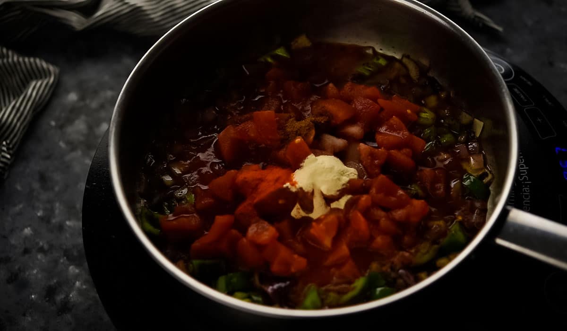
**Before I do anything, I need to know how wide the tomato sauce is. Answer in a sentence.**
The real-world width of the tomato sauce is close to 0.19 m.

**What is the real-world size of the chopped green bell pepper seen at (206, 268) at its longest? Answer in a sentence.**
The longest measurement of the chopped green bell pepper seen at (206, 268) is around 0.02 m.

